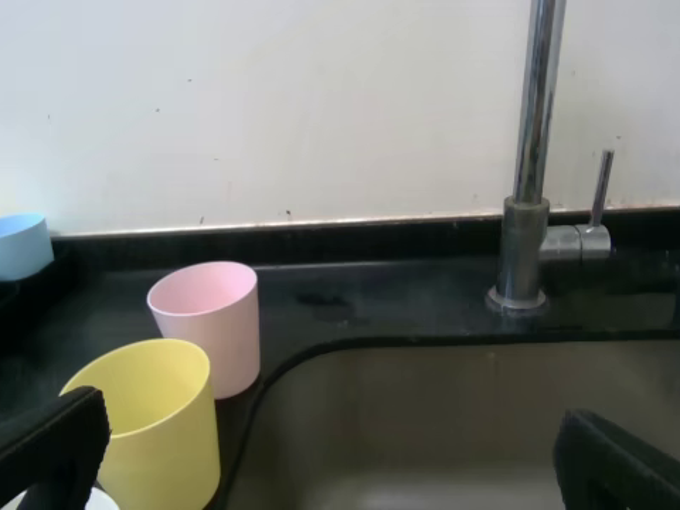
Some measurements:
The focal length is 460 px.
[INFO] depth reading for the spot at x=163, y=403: 275 millimeters
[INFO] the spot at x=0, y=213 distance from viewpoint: 520 millimeters
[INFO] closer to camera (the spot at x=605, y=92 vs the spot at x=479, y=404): the spot at x=479, y=404
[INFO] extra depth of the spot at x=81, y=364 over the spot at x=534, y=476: 71 millimeters
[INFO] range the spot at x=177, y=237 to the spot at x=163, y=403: 264 millimeters
